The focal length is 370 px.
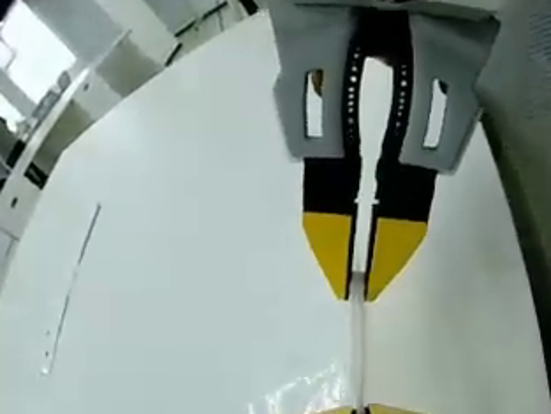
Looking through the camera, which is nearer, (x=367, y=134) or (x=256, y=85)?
(x=367, y=134)

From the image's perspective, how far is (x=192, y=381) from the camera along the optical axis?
277mm

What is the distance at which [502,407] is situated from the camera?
0.145 metres

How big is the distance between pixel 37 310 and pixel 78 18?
426.0cm

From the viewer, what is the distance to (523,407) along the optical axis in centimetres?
13.8

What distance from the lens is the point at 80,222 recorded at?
0.642 meters

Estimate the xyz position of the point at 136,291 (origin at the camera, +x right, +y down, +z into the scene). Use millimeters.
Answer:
(-160, 90, 395)

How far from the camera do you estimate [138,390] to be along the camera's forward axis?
1.012ft

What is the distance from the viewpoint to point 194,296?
1.085ft

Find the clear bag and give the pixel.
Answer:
(358, 340)

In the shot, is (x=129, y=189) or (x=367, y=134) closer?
(x=367, y=134)

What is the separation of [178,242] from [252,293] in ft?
0.452

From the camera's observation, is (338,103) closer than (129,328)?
Yes

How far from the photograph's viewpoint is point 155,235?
1.423 ft

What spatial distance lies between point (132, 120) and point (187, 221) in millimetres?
500

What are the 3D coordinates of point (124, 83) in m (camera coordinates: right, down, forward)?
(-1.767, -1.393, 3.856)

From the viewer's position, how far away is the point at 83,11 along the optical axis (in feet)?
11.372

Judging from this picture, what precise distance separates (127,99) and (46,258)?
49.8 centimetres
